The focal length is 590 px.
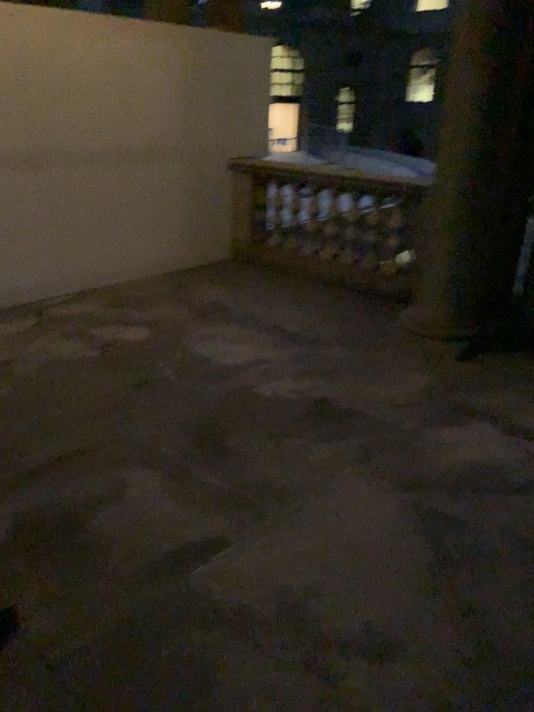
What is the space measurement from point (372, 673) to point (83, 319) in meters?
3.37

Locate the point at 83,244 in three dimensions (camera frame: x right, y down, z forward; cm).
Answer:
(-152, -86, 490)

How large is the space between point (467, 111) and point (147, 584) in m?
3.17

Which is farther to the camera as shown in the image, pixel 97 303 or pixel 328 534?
pixel 97 303

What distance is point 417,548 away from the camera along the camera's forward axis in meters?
2.26

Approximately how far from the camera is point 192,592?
2.01m

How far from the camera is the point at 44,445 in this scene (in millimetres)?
2812

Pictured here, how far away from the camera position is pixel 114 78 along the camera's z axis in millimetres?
4680

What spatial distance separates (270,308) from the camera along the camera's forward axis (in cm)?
469

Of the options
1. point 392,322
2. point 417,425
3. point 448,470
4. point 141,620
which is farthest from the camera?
point 392,322

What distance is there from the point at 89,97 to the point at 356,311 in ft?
8.77

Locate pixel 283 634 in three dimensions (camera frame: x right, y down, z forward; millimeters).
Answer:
(56, 895, 1845)

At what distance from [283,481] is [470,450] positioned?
96 centimetres

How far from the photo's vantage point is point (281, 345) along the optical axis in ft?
13.2

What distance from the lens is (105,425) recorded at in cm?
300

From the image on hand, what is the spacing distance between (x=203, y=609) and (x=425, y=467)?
1.29 meters

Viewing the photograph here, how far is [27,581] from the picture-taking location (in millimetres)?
2008

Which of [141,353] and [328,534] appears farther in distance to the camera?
[141,353]

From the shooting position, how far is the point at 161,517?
236 centimetres

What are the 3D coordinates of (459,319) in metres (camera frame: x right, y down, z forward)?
(1.35, -0.20, 4.13)

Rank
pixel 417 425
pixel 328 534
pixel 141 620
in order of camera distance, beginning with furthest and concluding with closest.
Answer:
pixel 417 425, pixel 328 534, pixel 141 620

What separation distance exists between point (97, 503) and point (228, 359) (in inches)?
62.0

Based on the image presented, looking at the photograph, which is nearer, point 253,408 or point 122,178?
point 253,408
